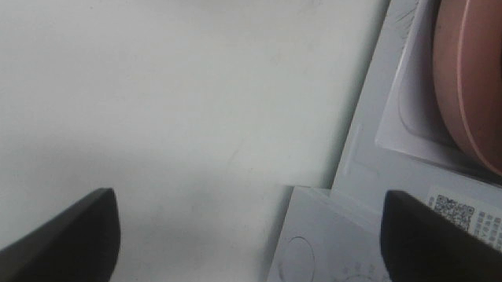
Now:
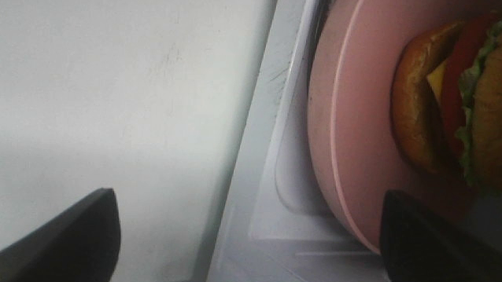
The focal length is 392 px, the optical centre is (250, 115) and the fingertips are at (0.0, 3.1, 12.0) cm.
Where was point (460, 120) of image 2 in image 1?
out of view
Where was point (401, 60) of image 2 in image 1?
out of view
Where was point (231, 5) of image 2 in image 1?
out of view
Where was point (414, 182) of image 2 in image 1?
out of view
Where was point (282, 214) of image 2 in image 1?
[403, 134]
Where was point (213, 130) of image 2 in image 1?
[342, 66]
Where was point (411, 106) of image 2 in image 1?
out of view
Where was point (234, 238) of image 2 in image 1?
[360, 148]
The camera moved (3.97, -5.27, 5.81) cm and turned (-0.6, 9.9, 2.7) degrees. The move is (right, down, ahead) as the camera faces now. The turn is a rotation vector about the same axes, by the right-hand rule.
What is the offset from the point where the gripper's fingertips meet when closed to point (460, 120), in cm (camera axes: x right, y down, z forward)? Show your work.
Same point in image 1: out of view, so can't triangulate
Depth by eye ≈ 22.2 cm
Right of the camera = (x - centre x) * depth / focal length = (460 - 250) * 22.2 / 392 = 11.9 cm
Down from the camera = (y - centre y) * depth / focal length = (120 - 115) * 22.2 / 392 = 0.3 cm
Offset = (right, down, depth) - fingertips = (11.9, 0.3, 22.2) - (0.0, 3.1, 12.0) = (11.9, -2.8, 10.2) cm
Would the fingertips close on that exact spot? no
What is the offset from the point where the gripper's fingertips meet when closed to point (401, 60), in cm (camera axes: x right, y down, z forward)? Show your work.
Same point in image 1: out of view, so can't triangulate
Depth by eye ≈ 26.3 cm
Right of the camera = (x - centre x) * depth / focal length = (401 - 250) * 26.3 / 392 = 10.1 cm
Down from the camera = (y - centre y) * depth / focal length = (60 - 115) * 26.3 / 392 = -3.7 cm
Offset = (right, down, depth) - fingertips = (10.1, -3.7, 26.3) - (0.0, 3.1, 12.0) = (10.1, -6.8, 14.3) cm
Would the fingertips close on that exact spot? no
